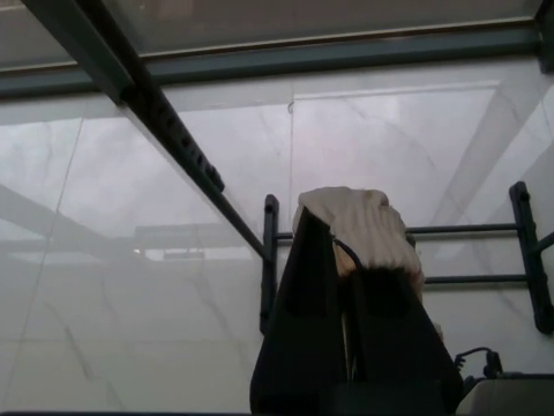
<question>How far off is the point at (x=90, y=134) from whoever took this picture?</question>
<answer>1399 mm.</answer>
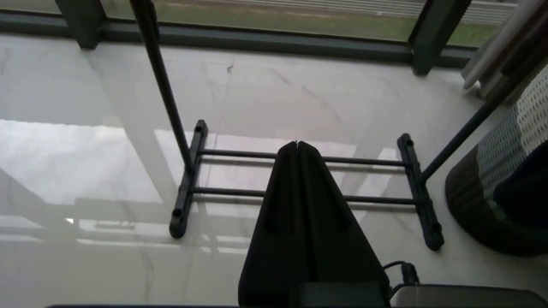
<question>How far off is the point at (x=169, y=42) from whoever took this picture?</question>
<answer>1260 mm.</answer>
